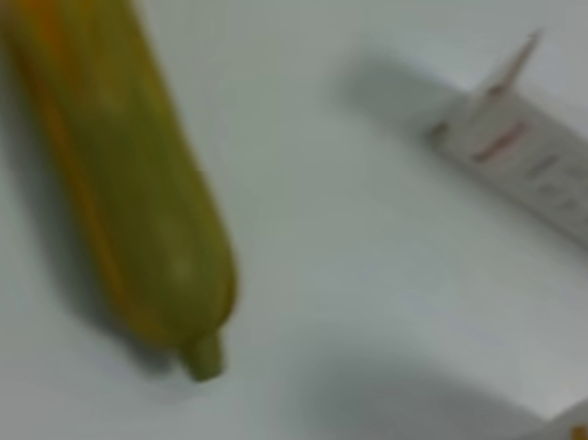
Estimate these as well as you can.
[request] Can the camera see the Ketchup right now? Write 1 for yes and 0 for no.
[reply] 0
